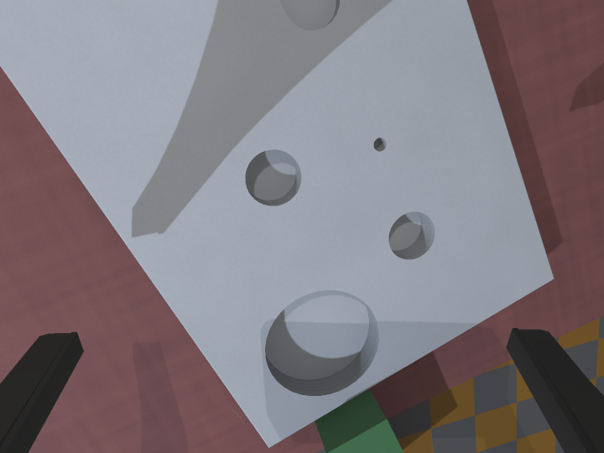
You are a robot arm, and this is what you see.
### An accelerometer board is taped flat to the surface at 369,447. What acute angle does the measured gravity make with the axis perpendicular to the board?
0°

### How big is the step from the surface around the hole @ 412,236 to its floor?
1.0 centimetres

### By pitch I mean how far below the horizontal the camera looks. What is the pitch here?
70°

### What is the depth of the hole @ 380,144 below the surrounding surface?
0.6 centimetres

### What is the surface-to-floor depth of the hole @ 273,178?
0.8 centimetres

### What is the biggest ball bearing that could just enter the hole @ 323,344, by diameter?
3.9 centimetres

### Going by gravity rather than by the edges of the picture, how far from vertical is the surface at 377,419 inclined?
1°

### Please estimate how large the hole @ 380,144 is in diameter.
0.4 centimetres

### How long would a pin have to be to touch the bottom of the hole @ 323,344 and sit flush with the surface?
1.0 centimetres

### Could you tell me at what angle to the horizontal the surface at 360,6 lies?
0°

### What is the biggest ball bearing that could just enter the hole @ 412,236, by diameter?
1.6 centimetres

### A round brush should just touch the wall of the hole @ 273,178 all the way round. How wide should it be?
1.6 centimetres

